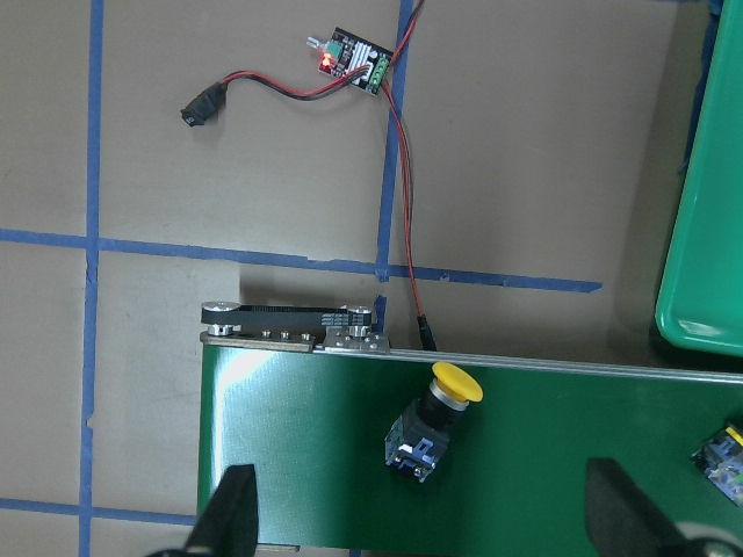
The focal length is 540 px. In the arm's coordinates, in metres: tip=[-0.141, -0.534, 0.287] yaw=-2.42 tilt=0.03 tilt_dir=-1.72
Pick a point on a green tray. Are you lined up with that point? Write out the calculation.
Green tray: at (700, 298)
Spot straight below the gripper: (384, 316)
Offset right in the picture ≈ 0.265 m
Offset up in the picture ≈ 0.009 m
Picture right, in the arm's axes = (cos(yaw), sin(yaw)) = (cos(-2.42), sin(-2.42)) = (-0.751, -0.661)
Picture up, in the arm's axes = (-sin(yaw), cos(yaw)) = (0.661, -0.751)
Move = offset right × picture right + offset up × picture up = 0.265 × (-0.751, -0.661) + 0.009 × (0.661, -0.751) = (-0.193, -0.182) m
Target = tip + move = (-0.141, -0.534) + (-0.193, -0.182) = (-0.334, -0.716) m
Distance to move = √((-0.193)² + (-0.182)²) = 0.265 m
Lined up (within 0.02 m)? 0.265 ≥ 0.02, so no
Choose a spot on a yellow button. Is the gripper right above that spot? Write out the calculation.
Yellow button: at (455, 382)
Spot straight below the gripper: (384, 316)
Offset right in the picture ≈ 0.044 m
Offset up in the picture ≈ -0.029 m
Picture right, in the arm's axes = (cos(yaw), sin(yaw)) = (cos(-2.42), sin(-2.42)) = (-0.751, -0.661)
Picture up, in the arm's axes = (-sin(yaw), cos(yaw)) = (0.661, -0.751)
Move = offset right × picture right + offset up × picture up = 0.044 × (-0.751, -0.661) + (-0.029) × (0.661, -0.751) = (-0.052, -0.007) m
Target = tip + move = (-0.141, -0.534) + (-0.052, -0.007) = (-0.193, -0.541) m
Distance to move = √((-0.052)² + (-0.007)²) = 0.052 m
Lined up (within 0.02 m)? 0.052 ≥ 0.02, so no
